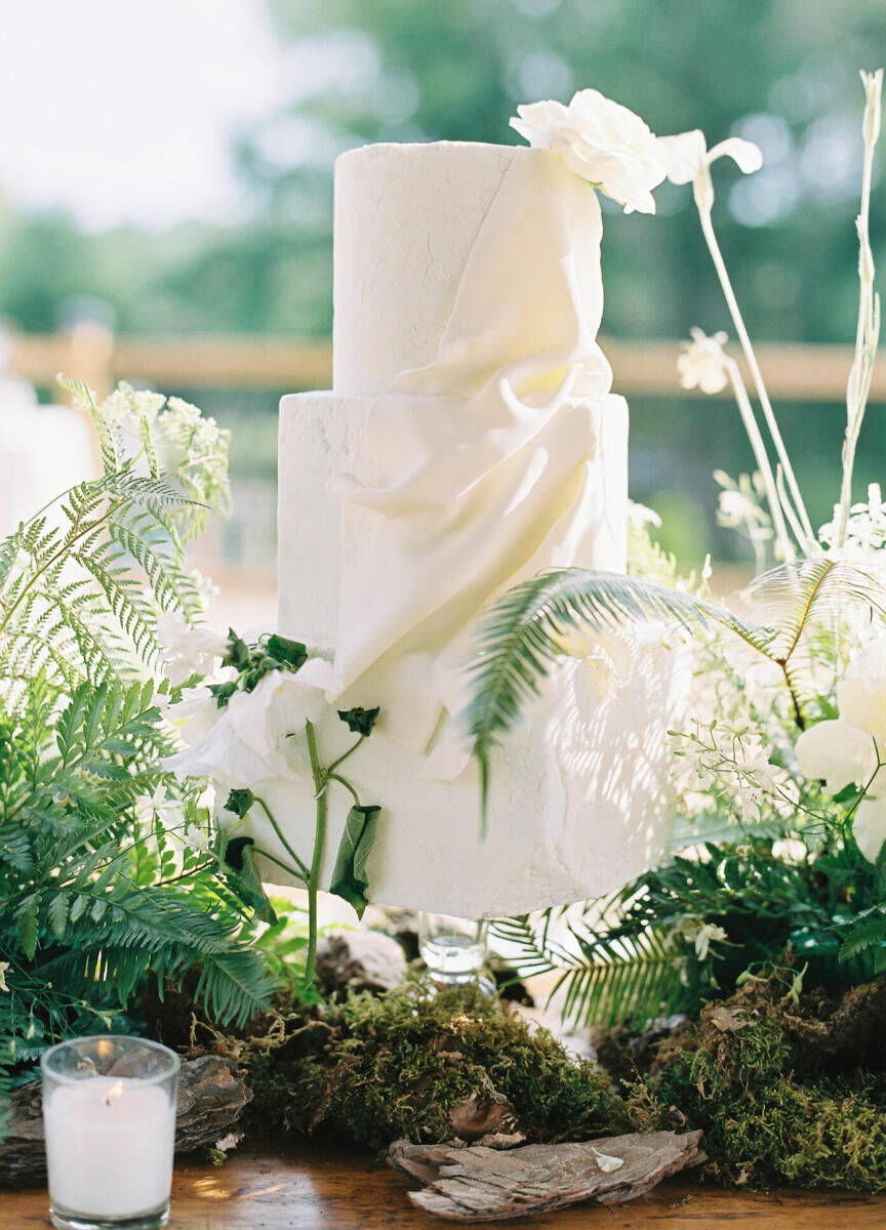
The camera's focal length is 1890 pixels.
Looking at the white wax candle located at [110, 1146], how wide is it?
Around 5.8 cm
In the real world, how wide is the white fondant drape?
Around 13.2 cm
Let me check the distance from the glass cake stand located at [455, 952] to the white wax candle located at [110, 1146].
Around 28.3 cm
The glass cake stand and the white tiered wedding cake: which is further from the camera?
The glass cake stand
